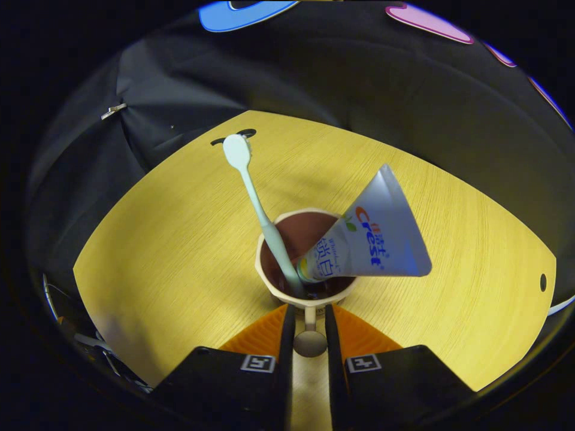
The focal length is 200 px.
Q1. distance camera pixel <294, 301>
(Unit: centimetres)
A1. approx. 13.0 centimetres

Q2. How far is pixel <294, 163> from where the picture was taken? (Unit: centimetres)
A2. approx. 34.1 centimetres

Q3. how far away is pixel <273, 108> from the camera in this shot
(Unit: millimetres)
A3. approx. 453 millimetres

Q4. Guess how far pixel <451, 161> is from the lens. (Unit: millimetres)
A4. approx. 265 millimetres

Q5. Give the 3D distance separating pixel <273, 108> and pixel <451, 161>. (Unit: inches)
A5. approx. 18.3 inches

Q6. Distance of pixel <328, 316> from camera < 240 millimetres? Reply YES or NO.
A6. YES

